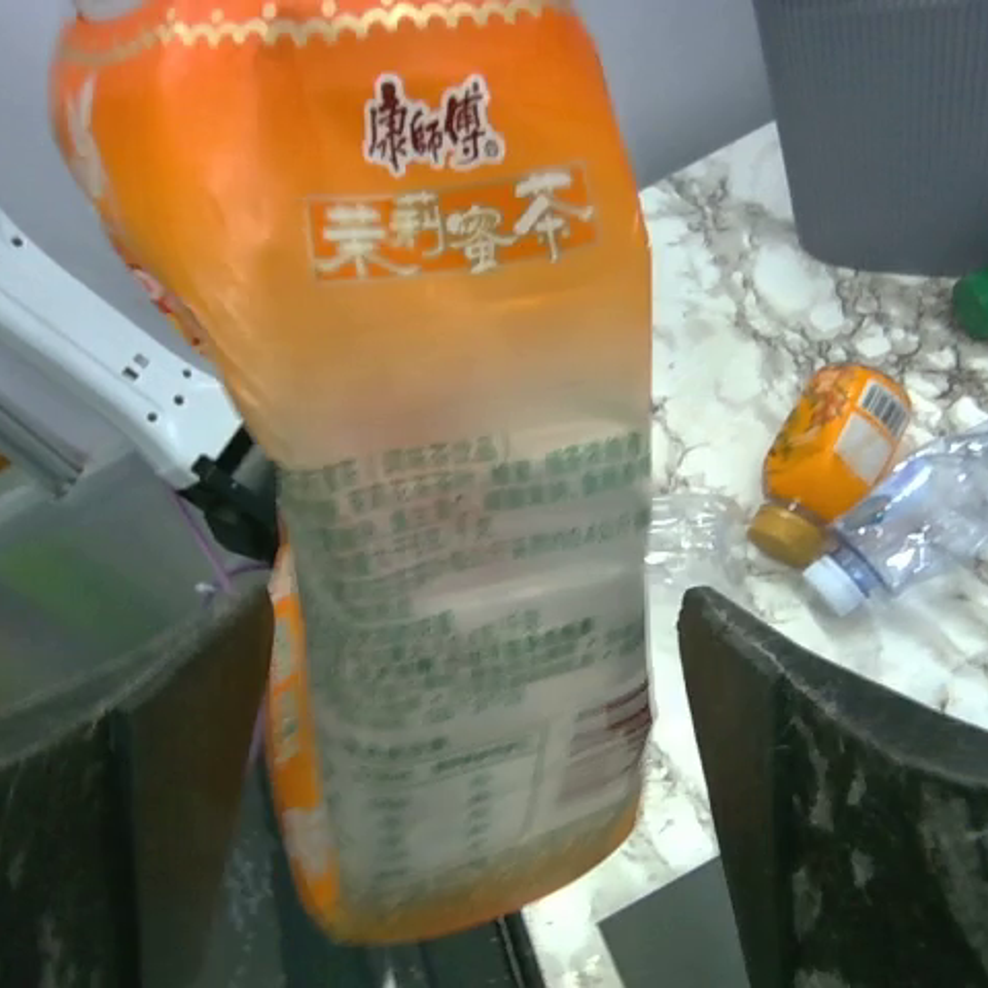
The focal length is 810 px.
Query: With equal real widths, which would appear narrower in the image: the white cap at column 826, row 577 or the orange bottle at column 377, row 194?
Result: the white cap
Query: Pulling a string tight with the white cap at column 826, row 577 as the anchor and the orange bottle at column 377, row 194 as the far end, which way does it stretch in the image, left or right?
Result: left
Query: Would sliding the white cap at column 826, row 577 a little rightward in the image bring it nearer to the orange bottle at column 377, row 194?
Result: no
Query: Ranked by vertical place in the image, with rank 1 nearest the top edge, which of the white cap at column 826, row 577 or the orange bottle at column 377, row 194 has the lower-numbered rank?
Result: the orange bottle
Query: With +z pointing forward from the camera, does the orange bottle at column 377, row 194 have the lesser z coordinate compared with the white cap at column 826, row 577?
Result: yes
